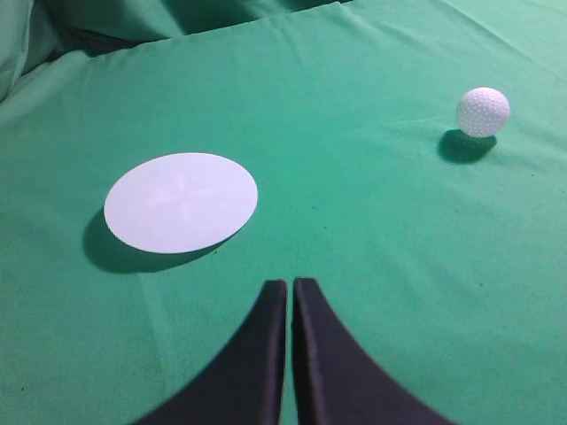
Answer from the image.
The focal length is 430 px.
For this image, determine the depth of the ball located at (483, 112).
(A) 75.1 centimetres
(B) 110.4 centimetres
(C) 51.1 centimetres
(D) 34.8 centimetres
D

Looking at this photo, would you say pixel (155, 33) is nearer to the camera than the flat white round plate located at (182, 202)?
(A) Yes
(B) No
B

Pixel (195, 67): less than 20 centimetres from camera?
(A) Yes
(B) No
B

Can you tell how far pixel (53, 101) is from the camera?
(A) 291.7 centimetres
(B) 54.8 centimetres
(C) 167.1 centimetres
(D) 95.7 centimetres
B

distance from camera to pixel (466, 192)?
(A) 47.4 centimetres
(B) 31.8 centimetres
B

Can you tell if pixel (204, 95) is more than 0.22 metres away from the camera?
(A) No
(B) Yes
B

